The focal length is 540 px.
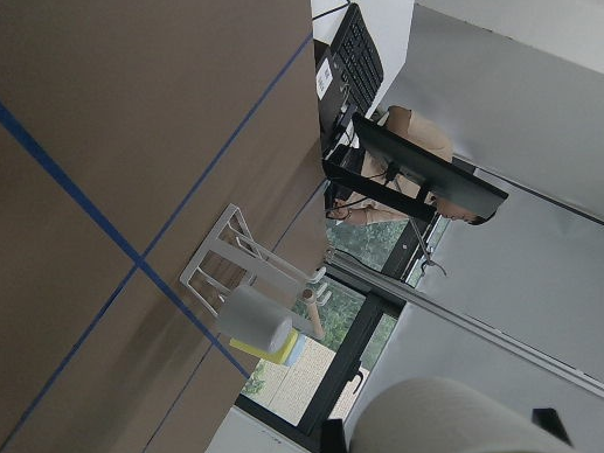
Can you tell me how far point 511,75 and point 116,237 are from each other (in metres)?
2.167

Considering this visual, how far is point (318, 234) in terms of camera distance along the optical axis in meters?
1.311

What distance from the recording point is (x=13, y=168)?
0.407m

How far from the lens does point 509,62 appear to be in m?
2.263

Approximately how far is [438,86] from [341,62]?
1.572 meters

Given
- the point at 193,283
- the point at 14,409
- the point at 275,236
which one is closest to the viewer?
the point at 14,409

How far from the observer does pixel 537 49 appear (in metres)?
2.141

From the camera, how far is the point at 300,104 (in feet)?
2.786

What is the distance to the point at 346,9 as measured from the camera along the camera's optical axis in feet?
3.668

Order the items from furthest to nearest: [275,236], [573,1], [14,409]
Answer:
1. [573,1]
2. [275,236]
3. [14,409]

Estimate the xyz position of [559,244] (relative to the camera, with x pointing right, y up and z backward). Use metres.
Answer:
(1.346, -0.095, -2.813)

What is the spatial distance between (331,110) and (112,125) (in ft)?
2.226

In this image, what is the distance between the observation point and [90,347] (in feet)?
2.023

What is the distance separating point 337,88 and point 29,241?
0.743m

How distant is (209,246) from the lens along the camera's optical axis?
755mm

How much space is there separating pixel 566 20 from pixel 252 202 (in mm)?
1913

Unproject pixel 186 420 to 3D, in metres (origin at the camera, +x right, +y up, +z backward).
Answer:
(-0.224, -0.377, -1.052)

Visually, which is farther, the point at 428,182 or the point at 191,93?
the point at 428,182

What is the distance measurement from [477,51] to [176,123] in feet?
6.708

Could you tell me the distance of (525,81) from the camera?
7.559 feet

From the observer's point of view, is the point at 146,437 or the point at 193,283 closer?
the point at 193,283

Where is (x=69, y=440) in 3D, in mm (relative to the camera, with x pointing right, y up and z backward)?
(-286, -264, -669)

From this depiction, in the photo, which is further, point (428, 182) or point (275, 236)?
point (428, 182)
